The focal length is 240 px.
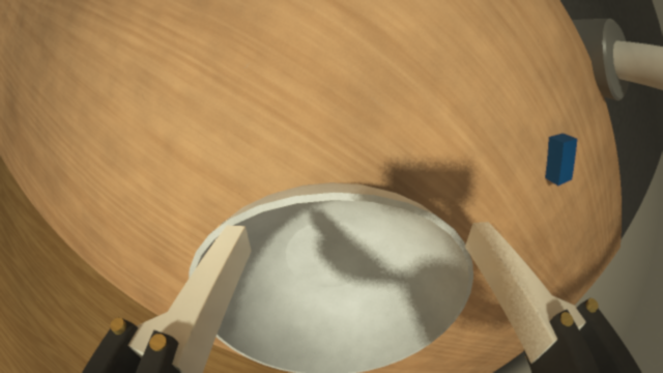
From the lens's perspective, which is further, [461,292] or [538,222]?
[538,222]

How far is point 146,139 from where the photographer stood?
0.136m

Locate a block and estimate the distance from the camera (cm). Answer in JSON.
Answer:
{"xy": [560, 159], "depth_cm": 13.5}

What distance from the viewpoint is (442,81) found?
13.0 centimetres

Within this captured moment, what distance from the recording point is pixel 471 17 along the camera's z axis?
111 mm

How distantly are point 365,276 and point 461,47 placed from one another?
0.602 ft

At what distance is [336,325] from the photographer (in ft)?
0.605

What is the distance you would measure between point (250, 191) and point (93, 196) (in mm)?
176

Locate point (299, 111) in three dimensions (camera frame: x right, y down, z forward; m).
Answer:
(-0.019, -0.044, 0.136)

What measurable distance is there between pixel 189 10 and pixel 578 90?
0.323 metres

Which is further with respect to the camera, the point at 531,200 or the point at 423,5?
the point at 531,200

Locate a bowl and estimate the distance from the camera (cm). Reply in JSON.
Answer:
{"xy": [342, 279], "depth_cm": 18.6}

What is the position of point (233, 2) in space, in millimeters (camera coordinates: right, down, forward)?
(-58, -109, 105)

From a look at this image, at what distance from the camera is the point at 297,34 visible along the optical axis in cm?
11.7

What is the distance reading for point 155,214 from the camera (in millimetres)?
161

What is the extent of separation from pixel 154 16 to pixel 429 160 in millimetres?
214

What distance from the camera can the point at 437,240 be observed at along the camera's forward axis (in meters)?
0.131

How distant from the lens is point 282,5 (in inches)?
4.29

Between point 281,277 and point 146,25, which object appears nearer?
point 146,25
